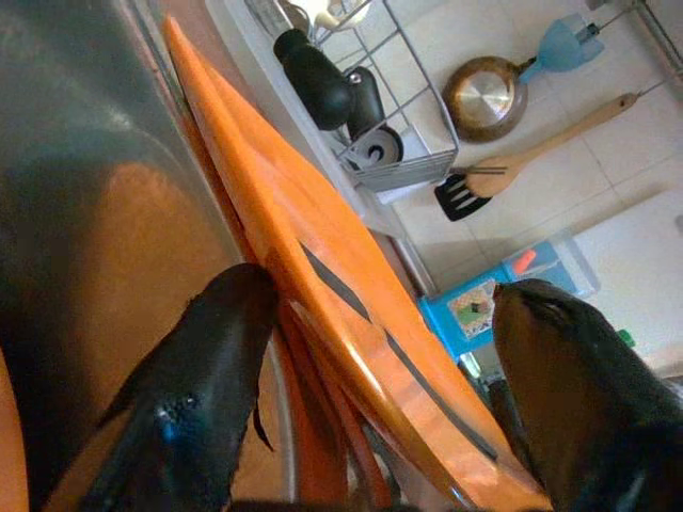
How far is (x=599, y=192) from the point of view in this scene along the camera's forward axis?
669mm

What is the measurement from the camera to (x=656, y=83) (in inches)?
24.97

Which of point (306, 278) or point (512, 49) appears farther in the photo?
point (512, 49)

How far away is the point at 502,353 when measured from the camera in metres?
0.098

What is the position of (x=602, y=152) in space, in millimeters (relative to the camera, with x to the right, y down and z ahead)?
(400, -170, 662)

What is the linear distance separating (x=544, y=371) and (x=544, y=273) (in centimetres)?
60.2

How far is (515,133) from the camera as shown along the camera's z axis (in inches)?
27.45

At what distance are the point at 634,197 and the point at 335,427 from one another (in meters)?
0.720

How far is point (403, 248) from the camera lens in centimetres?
71.3

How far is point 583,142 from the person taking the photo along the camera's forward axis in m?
0.667

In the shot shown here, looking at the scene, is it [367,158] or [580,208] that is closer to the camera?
[367,158]

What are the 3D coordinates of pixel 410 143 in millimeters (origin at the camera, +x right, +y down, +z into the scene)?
(91, -164, 599)

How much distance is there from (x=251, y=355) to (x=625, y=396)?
0.061 metres

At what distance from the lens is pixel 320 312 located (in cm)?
8.0

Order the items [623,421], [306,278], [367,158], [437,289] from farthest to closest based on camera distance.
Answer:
[437,289] → [367,158] → [306,278] → [623,421]

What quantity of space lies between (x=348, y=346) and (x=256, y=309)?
0.79 inches

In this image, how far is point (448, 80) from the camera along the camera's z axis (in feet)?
2.335

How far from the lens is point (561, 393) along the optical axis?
0.239 feet

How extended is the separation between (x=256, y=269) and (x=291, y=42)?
29.2 cm

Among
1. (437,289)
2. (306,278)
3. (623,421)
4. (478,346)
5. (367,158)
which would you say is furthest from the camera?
(437,289)

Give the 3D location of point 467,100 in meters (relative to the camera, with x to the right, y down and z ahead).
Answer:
(0.200, -0.260, 0.693)

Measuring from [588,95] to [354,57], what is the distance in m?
0.373

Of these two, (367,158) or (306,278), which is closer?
(306,278)
